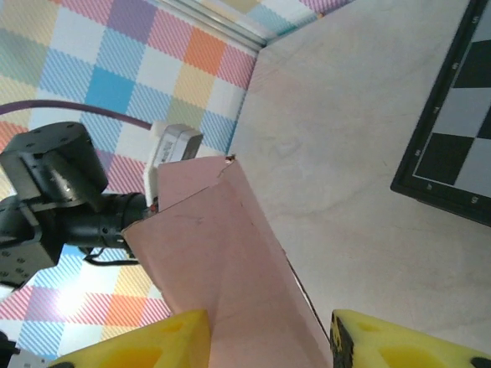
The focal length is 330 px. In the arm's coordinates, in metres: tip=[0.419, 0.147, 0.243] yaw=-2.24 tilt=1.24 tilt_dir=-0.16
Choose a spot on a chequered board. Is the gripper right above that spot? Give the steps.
Chequered board: pixel (478, 117)
Going straight down, the gripper lands at: (269, 326)
Error right in the picture ≈ 0.018 m
Error up in the picture ≈ 0.166 m
Picture right, in the arm's axes = (cos(yaw), sin(yaw)) = (cos(-2.24), sin(-2.24)) = (-0.620, -0.784)
Picture up, in the arm's axes = (-sin(yaw), cos(yaw)) = (0.784, -0.620)
Move = error right * picture right + error up * picture up = 0.018 * (-0.620, -0.784) + 0.166 * (0.784, -0.620) = (0.119, -0.117) m
New position = tip + move = (0.419, 0.147) + (0.119, -0.117) = (0.538, 0.030) m
Distance to move = sqrt(0.119^2 + (-0.117)^2) = 0.167 m
Lined up (within 0.02 m)? 0.167 >= 0.02, so no
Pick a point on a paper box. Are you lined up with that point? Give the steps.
Paper box: pixel (222, 251)
Going straight down, the gripper lands at: (269, 326)
Error right in the picture ≈ 0.003 m
Error up in the picture ≈ 0.017 m
Picture right, in the arm's axes = (cos(yaw), sin(yaw)) = (cos(-2.24), sin(-2.24)) = (-0.620, -0.784)
Picture up, in the arm's axes = (-sin(yaw), cos(yaw)) = (0.784, -0.620)
Move = error right * picture right + error up * picture up = 0.003 * (-0.620, -0.784) + 0.017 * (0.784, -0.620) = (0.011, -0.013) m
New position = tip + move = (0.419, 0.147) + (0.011, -0.013) = (0.430, 0.134) m
Distance to move = sqrt(0.011^2 + (-0.013)^2) = 0.017 m
Lined up (within 0.02 m)? 0.017 < 0.02, so yes
